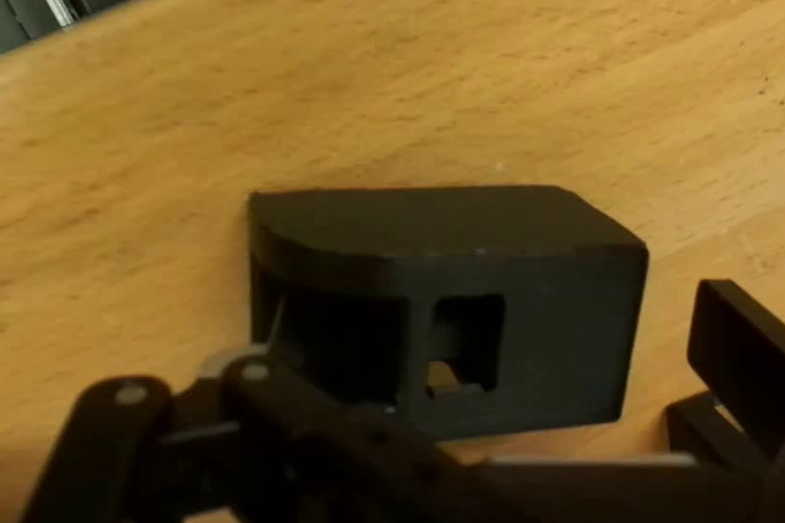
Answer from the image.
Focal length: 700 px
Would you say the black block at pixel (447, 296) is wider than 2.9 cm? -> yes
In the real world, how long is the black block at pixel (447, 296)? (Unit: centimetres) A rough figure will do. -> 9
